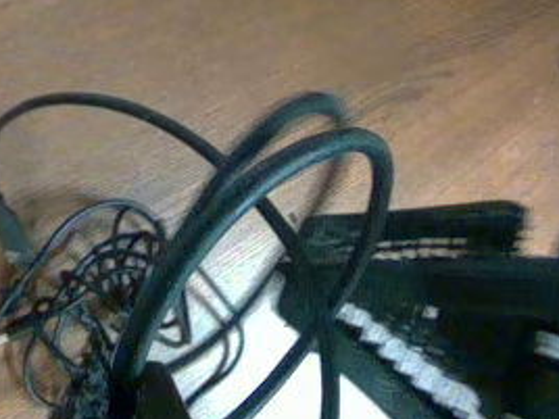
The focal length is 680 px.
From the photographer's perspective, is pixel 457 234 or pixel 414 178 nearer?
pixel 457 234

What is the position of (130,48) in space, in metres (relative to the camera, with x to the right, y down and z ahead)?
(-0.092, -0.099, 0.404)

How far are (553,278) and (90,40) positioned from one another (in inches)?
11.89

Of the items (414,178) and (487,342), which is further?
(414,178)

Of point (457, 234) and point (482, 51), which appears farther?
point (482, 51)

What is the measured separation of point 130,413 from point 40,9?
1.133 ft

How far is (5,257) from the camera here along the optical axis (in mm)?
341

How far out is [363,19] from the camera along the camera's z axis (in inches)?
21.32

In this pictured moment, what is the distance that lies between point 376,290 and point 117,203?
0.230m

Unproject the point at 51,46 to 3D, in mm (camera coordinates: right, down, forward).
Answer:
(-132, -94, 371)

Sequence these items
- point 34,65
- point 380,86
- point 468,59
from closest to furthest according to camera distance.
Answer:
point 34,65 → point 380,86 → point 468,59

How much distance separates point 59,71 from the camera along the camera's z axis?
37.3cm

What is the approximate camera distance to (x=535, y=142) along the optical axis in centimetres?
66.0

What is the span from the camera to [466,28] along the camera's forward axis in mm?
621

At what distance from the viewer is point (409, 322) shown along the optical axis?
0.608 feet

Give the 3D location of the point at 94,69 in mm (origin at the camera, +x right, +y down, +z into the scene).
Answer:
(-110, -83, 388)

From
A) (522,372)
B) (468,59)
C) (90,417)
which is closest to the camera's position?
(90,417)

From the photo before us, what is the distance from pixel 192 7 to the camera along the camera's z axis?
439 millimetres

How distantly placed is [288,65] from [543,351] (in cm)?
34.7

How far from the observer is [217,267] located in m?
0.426

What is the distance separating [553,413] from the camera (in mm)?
169

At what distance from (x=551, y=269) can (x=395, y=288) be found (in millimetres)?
36

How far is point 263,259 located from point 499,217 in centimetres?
21.8
